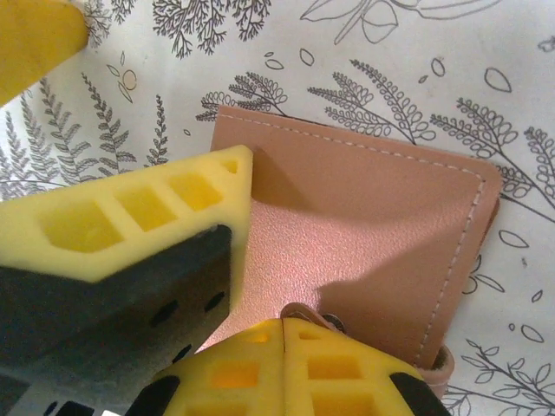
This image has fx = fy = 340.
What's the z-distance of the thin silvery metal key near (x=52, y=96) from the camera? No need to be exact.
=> Thin silvery metal key not visible
